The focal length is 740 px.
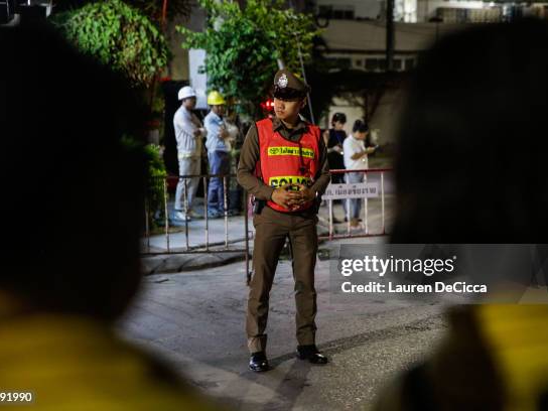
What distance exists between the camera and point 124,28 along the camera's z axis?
10.9 meters

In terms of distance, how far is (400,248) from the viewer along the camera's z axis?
133 centimetres

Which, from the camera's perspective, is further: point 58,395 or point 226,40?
point 226,40

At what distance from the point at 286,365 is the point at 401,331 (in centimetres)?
125

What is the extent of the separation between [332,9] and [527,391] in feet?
106

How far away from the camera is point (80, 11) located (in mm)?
10859

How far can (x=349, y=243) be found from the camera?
1014 centimetres

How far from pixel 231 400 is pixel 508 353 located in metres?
3.75

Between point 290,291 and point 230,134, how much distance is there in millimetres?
5119

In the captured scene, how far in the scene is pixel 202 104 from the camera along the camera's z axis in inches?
549

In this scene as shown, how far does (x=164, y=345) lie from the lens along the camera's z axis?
5887mm

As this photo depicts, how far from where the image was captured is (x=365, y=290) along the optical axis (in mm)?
6859

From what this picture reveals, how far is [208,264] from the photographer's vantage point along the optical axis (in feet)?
29.6

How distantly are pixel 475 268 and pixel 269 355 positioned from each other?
14.7ft

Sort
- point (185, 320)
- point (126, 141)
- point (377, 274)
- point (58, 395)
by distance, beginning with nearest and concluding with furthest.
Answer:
1. point (58, 395)
2. point (126, 141)
3. point (377, 274)
4. point (185, 320)

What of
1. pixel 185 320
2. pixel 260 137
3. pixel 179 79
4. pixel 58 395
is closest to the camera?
pixel 58 395

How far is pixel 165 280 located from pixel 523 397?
7491mm

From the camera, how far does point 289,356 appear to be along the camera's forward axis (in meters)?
5.55

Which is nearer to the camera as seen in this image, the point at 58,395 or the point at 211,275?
the point at 58,395

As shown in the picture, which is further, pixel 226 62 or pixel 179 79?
pixel 179 79

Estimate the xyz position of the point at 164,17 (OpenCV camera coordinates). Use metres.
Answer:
(-1.95, -3.35, 13.16)

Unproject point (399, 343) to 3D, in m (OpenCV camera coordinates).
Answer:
(0.99, 1.08, 5.82)

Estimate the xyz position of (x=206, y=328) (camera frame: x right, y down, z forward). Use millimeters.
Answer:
(-583, 1058, 6328)
